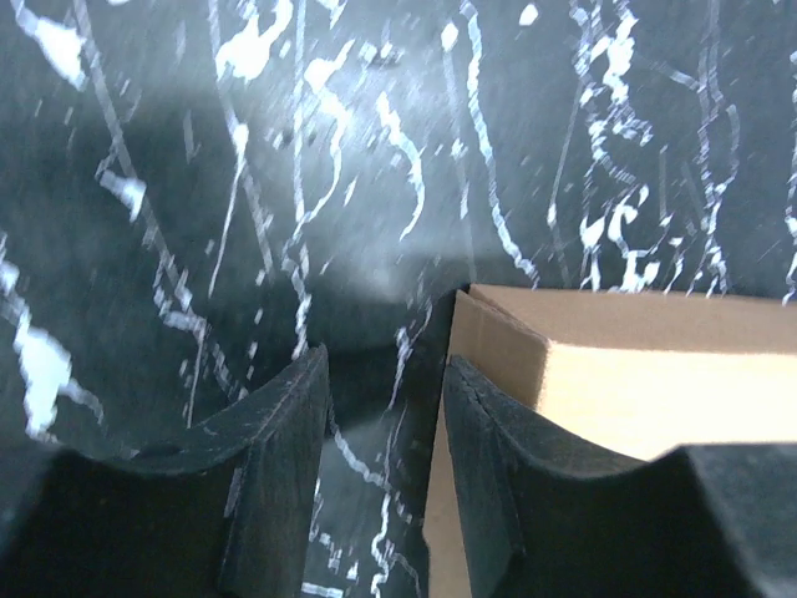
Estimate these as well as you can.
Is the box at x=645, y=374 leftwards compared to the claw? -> no
